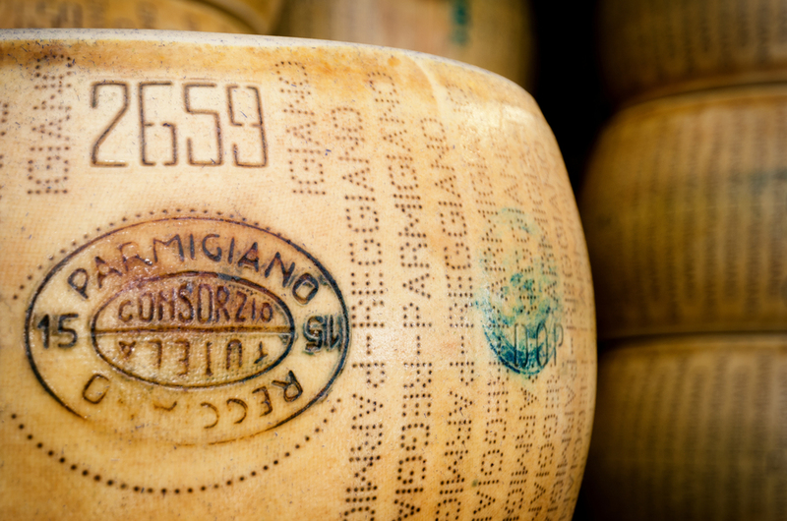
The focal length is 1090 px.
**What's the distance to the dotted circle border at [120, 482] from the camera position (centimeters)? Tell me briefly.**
39.2 cm from the camera.

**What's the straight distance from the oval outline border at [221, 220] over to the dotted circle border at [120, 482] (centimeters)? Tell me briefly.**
They're about 10.1 cm apart.

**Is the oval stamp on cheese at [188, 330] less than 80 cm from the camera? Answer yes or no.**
Yes

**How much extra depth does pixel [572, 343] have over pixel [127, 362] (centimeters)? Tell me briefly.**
Something like 9.2 cm.

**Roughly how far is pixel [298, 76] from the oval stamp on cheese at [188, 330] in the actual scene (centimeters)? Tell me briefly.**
About 11.6 cm, straight-line.

